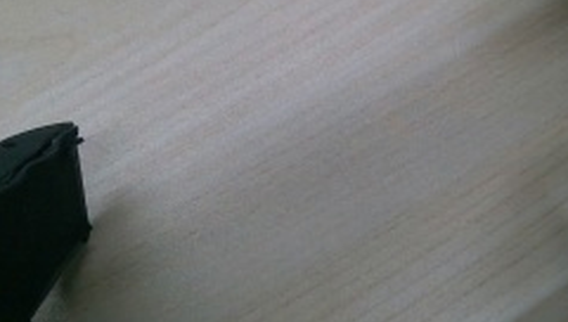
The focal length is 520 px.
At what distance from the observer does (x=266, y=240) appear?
98 mm

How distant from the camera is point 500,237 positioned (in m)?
0.098

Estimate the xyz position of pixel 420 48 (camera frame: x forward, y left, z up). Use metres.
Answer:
(0.113, -0.031, 0.025)

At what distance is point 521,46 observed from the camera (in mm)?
113

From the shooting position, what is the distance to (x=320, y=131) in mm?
106

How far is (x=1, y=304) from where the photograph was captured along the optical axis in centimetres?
6.6

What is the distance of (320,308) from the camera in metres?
0.094

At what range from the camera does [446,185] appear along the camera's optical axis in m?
0.102

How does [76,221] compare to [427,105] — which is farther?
[427,105]

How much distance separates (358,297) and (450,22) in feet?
0.214

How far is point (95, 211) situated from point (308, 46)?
0.057 m

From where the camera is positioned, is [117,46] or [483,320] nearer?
[483,320]

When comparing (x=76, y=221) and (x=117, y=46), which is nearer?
(x=76, y=221)

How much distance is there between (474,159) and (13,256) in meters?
0.083

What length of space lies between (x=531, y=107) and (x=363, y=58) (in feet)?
0.121

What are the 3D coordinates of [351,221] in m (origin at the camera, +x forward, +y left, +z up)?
(0.099, -0.013, -0.011)

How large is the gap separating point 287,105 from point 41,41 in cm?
5.9

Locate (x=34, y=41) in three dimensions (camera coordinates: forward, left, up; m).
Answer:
(0.115, 0.057, 0.027)

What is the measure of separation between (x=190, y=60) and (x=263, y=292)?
5.2 centimetres

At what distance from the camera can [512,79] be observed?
110 millimetres

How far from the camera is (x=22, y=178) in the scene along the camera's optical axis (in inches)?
2.76
